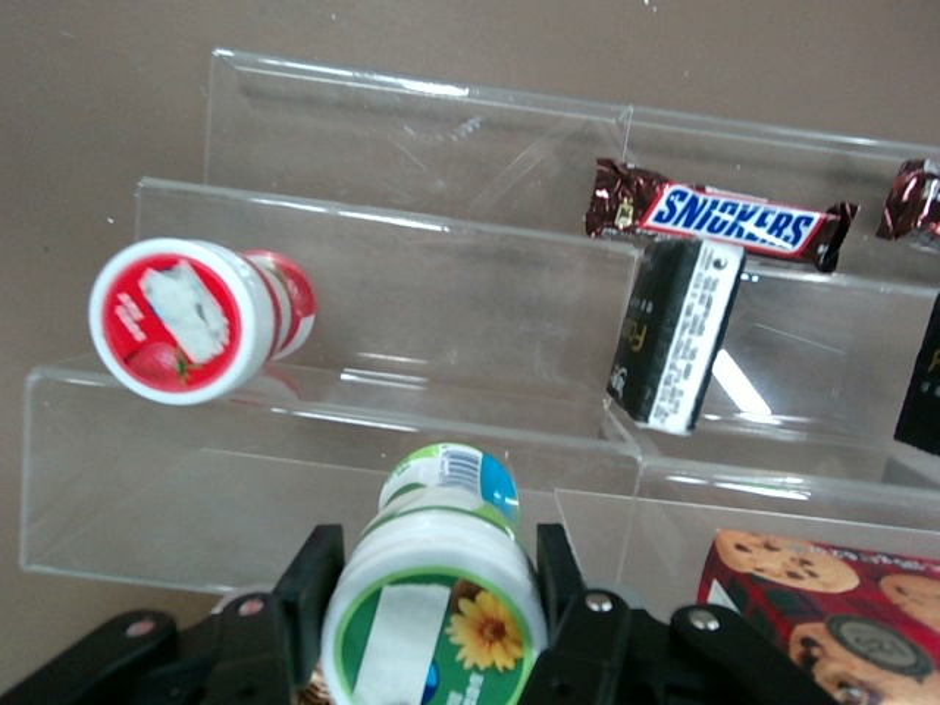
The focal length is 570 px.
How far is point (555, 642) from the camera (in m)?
0.092
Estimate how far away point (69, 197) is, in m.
0.341
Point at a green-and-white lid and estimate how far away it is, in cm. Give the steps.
Location: (434, 624)
Endpoints: (328, 608), (541, 608)
Size in pixels = 541 - 328 = 213 px
True size ≈ 4.8 cm
Depth = focal length · true size / size in pixels = 570 · 4.8 / 213 = 12.8 cm
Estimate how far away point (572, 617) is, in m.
0.101
